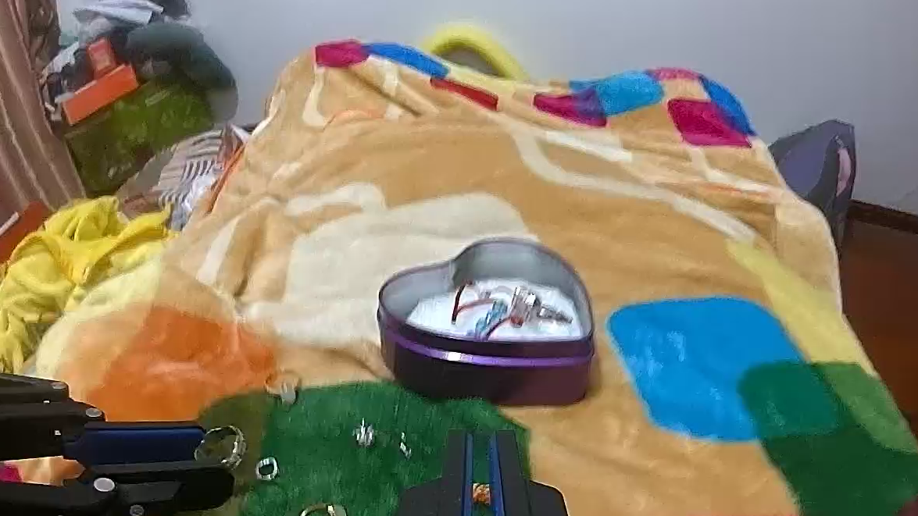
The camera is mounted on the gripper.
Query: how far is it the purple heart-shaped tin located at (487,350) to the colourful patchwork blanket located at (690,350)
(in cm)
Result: approx. 10.8 cm
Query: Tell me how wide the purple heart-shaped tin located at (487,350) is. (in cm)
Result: approx. 9.6 cm
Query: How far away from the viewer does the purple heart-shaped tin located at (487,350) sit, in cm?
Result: approx. 19.7 cm
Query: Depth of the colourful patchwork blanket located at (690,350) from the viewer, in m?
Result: approx. 0.227 m
